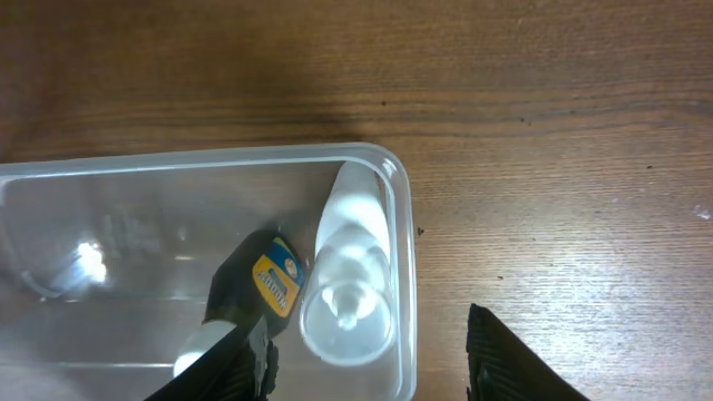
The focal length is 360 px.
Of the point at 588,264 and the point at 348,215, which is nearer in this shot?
the point at 348,215

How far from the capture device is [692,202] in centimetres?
23.2

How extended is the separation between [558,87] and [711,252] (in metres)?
0.15

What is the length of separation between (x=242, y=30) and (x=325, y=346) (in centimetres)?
19.6

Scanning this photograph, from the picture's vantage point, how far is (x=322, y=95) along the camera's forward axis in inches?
9.18

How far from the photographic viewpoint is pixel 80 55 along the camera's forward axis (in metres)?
0.24

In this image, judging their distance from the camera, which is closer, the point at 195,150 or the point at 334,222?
the point at 334,222

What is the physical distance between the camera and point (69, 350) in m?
0.31

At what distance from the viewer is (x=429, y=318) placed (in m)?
0.27

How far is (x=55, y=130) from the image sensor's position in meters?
0.26

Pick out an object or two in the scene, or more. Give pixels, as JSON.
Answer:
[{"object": "clear cap", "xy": [351, 262]}]

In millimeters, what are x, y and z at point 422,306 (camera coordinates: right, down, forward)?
(52, 80, 268)

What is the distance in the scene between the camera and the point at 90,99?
248 mm

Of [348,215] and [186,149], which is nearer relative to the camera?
[348,215]

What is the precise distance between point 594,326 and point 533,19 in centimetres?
21.7

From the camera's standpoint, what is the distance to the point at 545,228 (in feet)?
0.80

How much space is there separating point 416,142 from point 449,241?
0.07 m

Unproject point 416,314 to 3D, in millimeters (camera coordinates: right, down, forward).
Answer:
(47, 87, 270)
